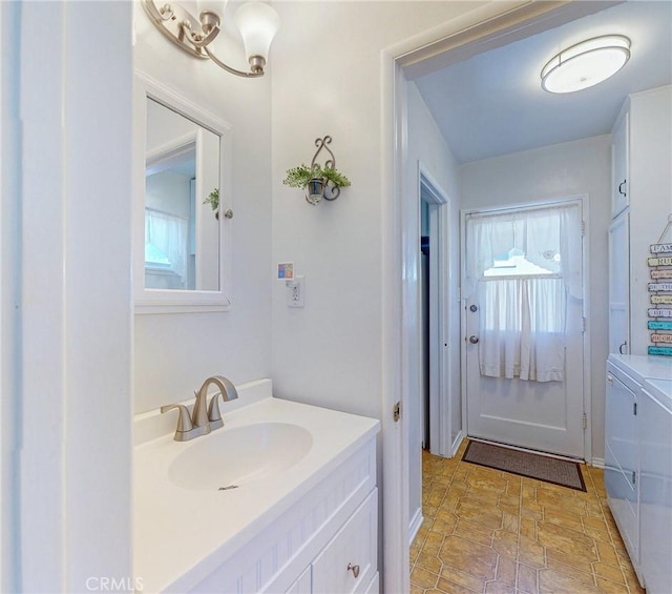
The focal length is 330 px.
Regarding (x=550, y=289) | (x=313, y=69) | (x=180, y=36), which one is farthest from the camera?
(x=550, y=289)

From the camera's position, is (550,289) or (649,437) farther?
(550,289)

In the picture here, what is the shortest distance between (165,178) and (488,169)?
2.73 m

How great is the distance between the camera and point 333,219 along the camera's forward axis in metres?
1.25

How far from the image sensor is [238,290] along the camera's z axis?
4.14 feet

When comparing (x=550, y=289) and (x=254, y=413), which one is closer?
(x=254, y=413)

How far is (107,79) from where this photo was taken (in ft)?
0.97

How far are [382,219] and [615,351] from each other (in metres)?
2.18

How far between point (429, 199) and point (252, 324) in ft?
5.88

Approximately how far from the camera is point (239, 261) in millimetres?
1266

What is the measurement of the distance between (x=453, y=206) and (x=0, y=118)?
2.86 meters

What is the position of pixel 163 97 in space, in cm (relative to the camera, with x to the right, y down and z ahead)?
(-54, -62, 102)

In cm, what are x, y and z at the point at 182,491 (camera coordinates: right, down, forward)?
(-32, 41, 69)

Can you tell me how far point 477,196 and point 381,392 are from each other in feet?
8.02

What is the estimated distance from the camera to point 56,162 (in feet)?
0.85

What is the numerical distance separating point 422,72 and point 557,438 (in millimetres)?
2823

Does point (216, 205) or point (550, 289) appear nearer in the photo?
point (216, 205)

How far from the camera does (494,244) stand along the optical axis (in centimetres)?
288

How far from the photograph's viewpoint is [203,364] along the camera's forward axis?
1.12 meters

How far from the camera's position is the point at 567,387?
260cm

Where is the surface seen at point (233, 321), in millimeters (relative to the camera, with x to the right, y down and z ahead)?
(-389, 92, 1239)

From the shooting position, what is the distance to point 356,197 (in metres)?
1.20

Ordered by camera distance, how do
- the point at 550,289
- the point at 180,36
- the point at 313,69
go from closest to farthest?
the point at 180,36 < the point at 313,69 < the point at 550,289
